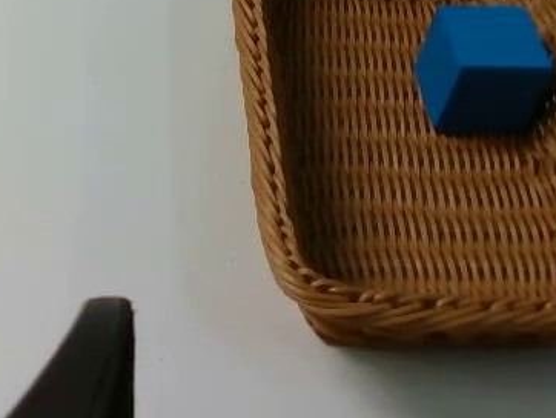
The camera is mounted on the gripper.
In this photo, would you say the blue cube at (484, 68) is down or up from the basket at (409, 235)?
up

If the gripper fingers can only open to 200 mm, is the blue cube at (484, 68) too wide to fit between them? Yes or no?
no

which way should the basket at (409, 235) move sideways to be horizontally centered in the image? one word please.
left

Tell me which way the blue cube at (484, 68) should move sideways to be centred in the frame.
left

